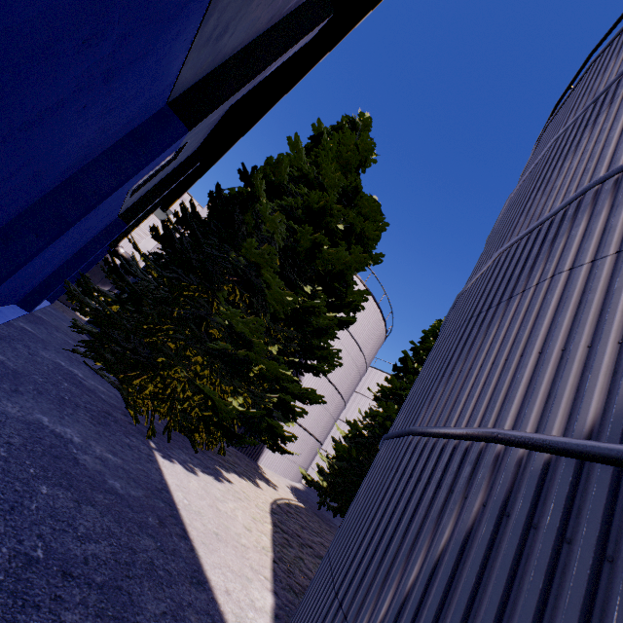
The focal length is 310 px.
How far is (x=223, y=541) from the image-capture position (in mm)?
5133

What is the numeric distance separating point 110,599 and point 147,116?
621 centimetres

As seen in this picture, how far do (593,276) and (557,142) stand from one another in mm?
4714

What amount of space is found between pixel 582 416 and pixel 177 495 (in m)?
6.10

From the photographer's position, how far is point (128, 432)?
6973 millimetres

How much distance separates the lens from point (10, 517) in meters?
2.76

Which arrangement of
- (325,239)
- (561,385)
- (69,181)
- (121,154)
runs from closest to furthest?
1. (561,385)
2. (69,181)
3. (121,154)
4. (325,239)

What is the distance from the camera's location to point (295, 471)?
18688 millimetres

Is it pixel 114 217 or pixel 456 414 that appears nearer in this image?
pixel 456 414

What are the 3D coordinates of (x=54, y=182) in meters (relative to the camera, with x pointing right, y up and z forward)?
(-3.59, 1.80, 4.35)

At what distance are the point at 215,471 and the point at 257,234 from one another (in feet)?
22.7

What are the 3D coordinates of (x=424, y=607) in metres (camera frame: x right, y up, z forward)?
(0.73, -1.92, 2.02)

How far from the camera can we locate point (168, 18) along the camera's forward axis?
9.98ft

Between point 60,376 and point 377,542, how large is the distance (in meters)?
8.08

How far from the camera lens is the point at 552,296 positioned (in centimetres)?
288

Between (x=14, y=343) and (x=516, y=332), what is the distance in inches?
399

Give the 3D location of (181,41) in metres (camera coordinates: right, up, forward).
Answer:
(-1.54, 3.21, 3.70)

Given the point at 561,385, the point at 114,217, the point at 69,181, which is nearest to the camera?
the point at 561,385

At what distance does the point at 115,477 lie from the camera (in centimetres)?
470

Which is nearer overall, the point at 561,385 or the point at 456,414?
the point at 561,385

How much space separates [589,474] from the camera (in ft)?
5.62

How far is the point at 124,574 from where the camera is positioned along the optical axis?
9.95ft
